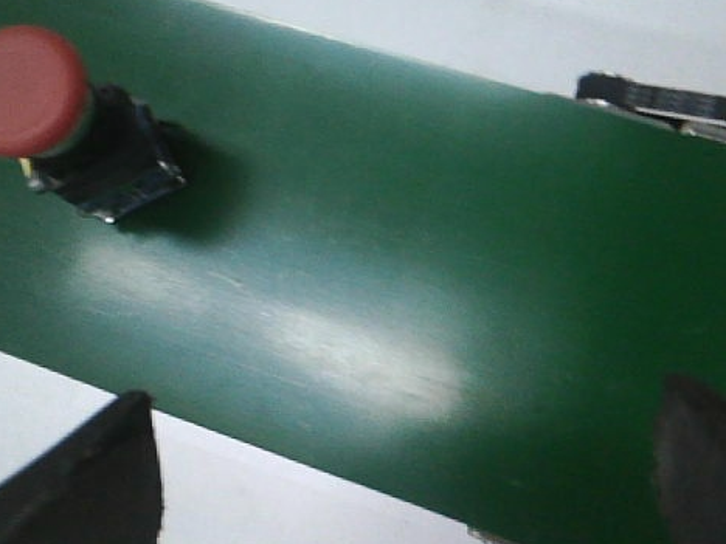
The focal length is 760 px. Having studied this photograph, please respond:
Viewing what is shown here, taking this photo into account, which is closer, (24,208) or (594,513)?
(594,513)

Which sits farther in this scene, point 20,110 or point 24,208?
point 24,208

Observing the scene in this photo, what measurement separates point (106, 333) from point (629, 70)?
0.248m

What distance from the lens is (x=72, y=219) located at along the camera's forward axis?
0.283 metres

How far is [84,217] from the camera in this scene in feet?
0.926

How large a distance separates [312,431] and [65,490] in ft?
0.565

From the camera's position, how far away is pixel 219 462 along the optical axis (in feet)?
1.093

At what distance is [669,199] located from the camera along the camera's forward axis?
0.844 feet

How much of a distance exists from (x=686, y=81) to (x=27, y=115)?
274mm

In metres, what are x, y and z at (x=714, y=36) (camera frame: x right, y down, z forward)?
(0.160, -0.107, 0.338)

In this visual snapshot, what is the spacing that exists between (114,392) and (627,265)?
18.1cm

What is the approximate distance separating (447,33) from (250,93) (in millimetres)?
118

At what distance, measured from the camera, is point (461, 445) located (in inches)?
9.95

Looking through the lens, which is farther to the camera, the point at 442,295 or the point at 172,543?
the point at 172,543

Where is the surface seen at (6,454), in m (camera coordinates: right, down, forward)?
(-0.153, 0.078, 0.345)

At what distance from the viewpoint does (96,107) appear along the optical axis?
216mm

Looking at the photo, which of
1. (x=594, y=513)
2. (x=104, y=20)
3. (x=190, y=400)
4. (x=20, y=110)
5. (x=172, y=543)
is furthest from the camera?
(x=172, y=543)

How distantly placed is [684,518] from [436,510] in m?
0.152

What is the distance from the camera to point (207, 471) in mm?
333

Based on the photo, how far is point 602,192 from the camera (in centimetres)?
26.1

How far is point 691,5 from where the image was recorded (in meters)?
0.342

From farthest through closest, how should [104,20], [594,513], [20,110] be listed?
[104,20] → [594,513] → [20,110]

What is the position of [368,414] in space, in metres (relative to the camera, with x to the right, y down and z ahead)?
(0.002, 0.048, 0.258)
